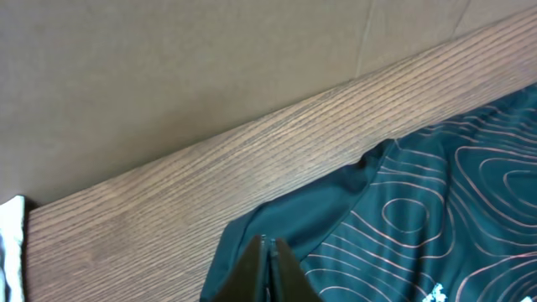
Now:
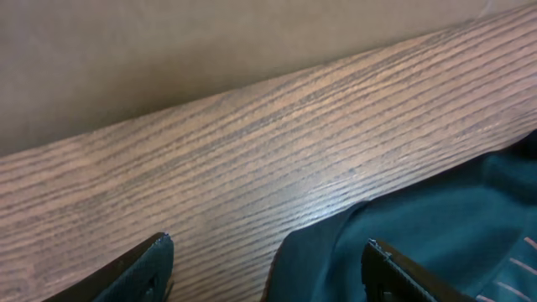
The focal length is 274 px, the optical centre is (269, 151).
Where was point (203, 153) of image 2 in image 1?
[182, 182]
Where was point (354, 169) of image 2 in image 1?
[269, 184]
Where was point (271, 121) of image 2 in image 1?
[222, 159]
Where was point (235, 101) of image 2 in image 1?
[200, 149]
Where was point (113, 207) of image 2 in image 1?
[132, 219]
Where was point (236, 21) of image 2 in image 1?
[193, 108]
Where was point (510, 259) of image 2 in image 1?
[341, 222]
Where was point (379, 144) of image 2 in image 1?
[285, 167]
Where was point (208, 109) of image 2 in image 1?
[184, 156]
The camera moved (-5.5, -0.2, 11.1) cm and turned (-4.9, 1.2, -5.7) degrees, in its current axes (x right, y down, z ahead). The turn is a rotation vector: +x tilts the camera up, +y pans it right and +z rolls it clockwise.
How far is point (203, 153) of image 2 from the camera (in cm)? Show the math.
In image 1: (182, 182)
Lens distortion: small
With the camera's turn undone = (182, 182) rotated by (4.9, -1.2, 5.7) degrees = (175, 150)
Disparity in x = 175 - 203 = -28 px
Pixels from centre = 175 - 269 = -94 px
Depth = (focal length · move right - pixels from centre · move ahead) / disparity = (274 · (-5.5) - (-94) · 11.1) / (-28) = (-1507 - (-1043.4)) / (-28) = -463.6 / (-28) = 16.6 cm
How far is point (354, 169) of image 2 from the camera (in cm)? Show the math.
In image 1: (269, 184)
Lens distortion: small
With the camera's turn undone = (269, 184) rotated by (4.9, -1.2, 5.7) degrees = (261, 160)
Disparity in x = 261 - 354 = -93 px
Pixels from centre = 261 - 269 = -8 px
Depth = (focal length · move right - pixels from centre · move ahead) / disparity = (274 · (-5.5) - (-8) · 11.1) / (-93) = (-1507 - (-88.8)) / (-93) = -1418.2 / (-93) = 15.2 cm
